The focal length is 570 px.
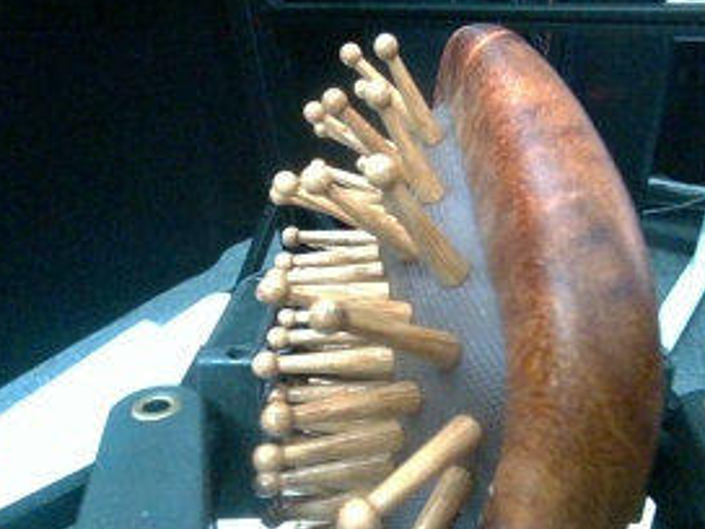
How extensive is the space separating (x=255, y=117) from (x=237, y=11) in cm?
24.0

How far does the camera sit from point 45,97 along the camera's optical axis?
3.522ft

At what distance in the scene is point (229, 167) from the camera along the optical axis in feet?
4.950

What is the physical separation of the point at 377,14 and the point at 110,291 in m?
0.863

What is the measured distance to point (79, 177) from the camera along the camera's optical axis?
3.872 feet

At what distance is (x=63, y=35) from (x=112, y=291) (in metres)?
0.569

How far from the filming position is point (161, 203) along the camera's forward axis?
4.510 ft

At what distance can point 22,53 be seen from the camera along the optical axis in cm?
101.8

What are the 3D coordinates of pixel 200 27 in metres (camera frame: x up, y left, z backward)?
(0.537, 0.344, -1.290)

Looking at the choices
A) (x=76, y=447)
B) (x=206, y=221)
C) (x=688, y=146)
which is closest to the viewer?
(x=76, y=447)

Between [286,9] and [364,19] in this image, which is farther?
[286,9]

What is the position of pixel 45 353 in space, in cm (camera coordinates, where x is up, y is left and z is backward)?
(-20.0, 68.4, -124.3)

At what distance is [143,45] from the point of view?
1.200 meters

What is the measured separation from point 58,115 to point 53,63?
0.096 metres

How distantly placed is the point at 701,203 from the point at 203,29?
1.576 metres

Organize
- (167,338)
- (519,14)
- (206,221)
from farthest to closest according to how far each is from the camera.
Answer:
(206,221)
(519,14)
(167,338)

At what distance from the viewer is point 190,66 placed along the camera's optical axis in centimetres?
130.7

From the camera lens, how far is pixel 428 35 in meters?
1.335

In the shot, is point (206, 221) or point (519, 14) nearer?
point (519, 14)

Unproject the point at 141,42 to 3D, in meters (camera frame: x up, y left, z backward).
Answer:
(0.465, 0.443, -1.192)

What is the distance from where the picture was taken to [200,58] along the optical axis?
1320 millimetres

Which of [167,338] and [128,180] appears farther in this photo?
[128,180]

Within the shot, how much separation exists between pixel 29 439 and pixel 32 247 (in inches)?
30.92
